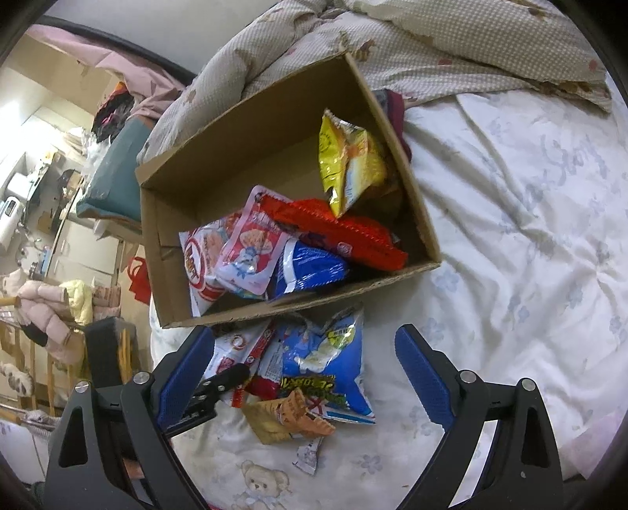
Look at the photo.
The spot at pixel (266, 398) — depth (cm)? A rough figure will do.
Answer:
about 22 cm
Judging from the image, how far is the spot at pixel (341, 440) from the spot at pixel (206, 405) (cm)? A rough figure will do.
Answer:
about 13 cm
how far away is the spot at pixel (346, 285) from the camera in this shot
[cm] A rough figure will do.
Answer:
about 17 cm
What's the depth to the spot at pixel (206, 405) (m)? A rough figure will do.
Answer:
about 0.15 m
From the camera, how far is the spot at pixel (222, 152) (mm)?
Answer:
about 246 mm
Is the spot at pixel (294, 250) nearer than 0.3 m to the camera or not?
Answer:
yes
